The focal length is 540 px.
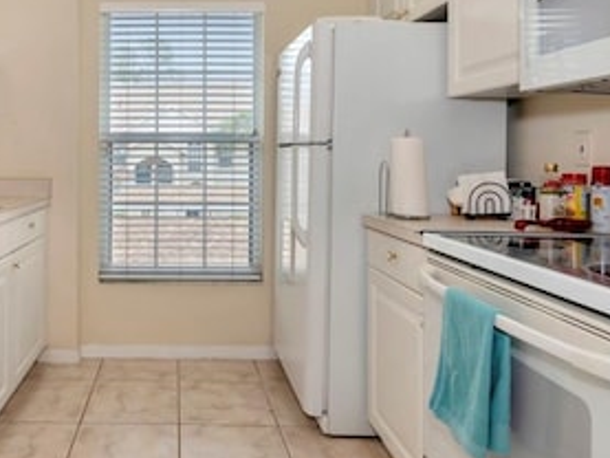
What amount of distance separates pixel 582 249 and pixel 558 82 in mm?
453

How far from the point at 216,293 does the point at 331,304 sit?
38.2 inches

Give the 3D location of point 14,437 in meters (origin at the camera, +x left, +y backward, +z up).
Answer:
(1.18, -2.08, -0.85)

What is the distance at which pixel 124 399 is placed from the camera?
2533 millimetres

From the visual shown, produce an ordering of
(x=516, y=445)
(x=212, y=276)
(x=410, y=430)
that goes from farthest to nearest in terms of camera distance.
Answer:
(x=212, y=276)
(x=410, y=430)
(x=516, y=445)

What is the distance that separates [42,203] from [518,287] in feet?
7.24

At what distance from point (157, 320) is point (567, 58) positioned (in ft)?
7.59

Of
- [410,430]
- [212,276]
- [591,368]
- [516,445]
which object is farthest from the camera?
[212,276]

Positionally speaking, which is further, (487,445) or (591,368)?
(487,445)

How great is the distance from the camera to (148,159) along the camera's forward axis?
295cm

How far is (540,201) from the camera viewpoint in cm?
212

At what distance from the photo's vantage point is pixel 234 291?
315 centimetres

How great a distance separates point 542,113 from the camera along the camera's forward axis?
2394 mm

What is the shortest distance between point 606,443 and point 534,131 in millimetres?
1576

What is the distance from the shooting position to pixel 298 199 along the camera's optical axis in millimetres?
2521

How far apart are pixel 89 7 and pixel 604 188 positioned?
2.47 meters

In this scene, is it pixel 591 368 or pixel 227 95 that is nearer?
pixel 591 368

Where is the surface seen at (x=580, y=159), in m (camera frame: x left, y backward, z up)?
(-0.91, -2.21, 0.27)

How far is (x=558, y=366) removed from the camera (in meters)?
1.23

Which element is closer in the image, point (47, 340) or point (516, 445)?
point (516, 445)

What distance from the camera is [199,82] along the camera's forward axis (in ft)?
9.71

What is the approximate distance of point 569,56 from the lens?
1609mm

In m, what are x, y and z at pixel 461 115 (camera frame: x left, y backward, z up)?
(-0.60, -2.41, 0.48)
